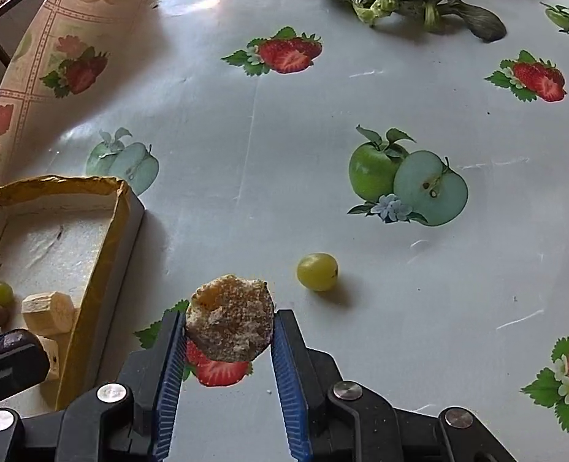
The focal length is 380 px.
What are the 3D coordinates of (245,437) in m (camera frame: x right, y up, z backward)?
(-0.019, -0.119, -0.194)

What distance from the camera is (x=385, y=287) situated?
0.233 meters

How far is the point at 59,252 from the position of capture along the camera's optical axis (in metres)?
0.292

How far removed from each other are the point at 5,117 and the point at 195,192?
297mm

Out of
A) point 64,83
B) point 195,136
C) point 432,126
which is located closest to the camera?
point 432,126

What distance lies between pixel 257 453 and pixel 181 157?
240 millimetres

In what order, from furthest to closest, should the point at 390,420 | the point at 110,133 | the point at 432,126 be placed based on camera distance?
the point at 110,133, the point at 432,126, the point at 390,420

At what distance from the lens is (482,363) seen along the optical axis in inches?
7.52

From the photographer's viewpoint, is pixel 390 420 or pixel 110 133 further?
pixel 110 133

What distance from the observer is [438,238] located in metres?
0.244

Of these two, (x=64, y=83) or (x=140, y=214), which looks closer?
(x=140, y=214)

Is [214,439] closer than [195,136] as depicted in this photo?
Yes

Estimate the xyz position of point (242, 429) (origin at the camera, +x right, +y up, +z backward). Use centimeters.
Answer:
(-2.1, -11.5, -19.7)

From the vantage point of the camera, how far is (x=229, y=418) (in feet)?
0.663

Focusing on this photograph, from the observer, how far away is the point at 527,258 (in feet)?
0.717

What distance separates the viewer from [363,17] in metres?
0.333

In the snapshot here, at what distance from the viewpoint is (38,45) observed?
1.169 feet

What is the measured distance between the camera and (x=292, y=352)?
0.100 m

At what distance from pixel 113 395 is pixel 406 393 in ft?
0.558

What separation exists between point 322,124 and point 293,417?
0.828 feet

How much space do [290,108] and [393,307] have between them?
182 mm

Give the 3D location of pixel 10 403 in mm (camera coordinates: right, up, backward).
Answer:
(-208, -140, -216)

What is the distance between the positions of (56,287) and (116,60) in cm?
27.4
